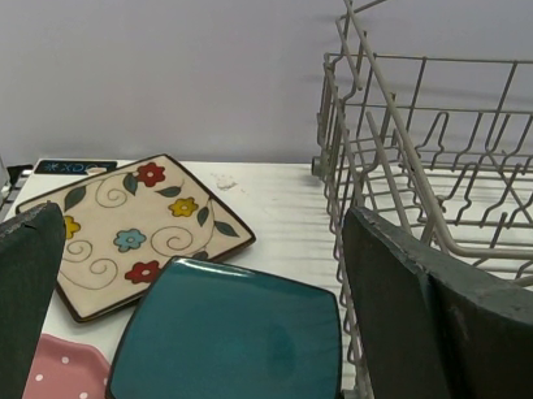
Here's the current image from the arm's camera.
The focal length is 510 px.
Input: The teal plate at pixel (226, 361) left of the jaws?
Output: No
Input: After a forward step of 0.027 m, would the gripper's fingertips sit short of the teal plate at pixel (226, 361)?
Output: Yes
